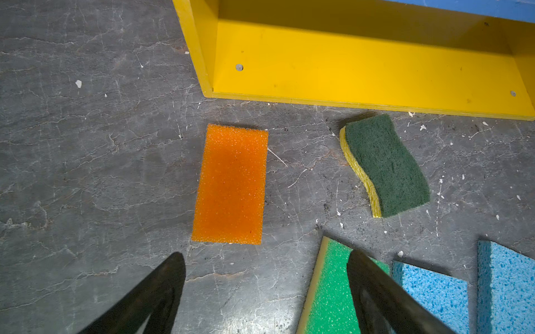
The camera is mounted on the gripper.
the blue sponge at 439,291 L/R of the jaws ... right
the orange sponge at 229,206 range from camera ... 18.8cm
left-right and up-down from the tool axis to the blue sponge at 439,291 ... right: 18.2cm / down: 11.7cm
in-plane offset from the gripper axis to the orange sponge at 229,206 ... left: 3.8cm / down: 3.7cm
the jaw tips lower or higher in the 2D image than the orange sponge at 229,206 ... lower
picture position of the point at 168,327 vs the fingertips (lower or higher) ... lower
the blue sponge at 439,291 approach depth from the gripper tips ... 5.5cm
